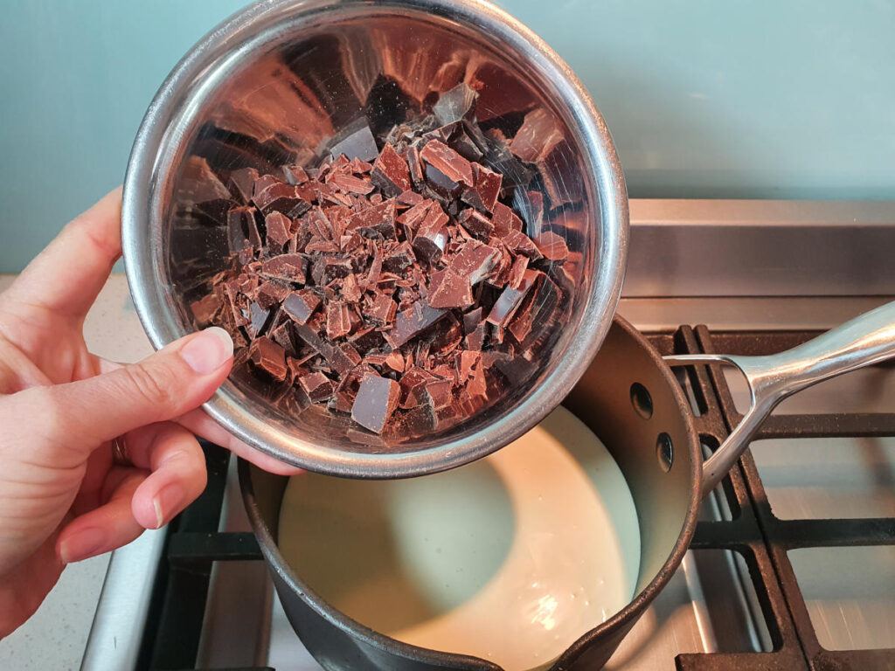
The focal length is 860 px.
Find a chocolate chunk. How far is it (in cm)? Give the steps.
Position in the image: (412, 323)
Edge pixels: (387, 340), (436, 307)
Apparent size = √((436 − 387)² + (340 − 307)²) = 59 px
Physical size ≈ 1.8 cm
Depth = focal length × physical size / apparent size = 860 × 1.8 / 59 = 26.2 cm
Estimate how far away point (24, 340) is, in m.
0.28
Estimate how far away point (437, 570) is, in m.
0.30
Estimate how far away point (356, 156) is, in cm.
28.4
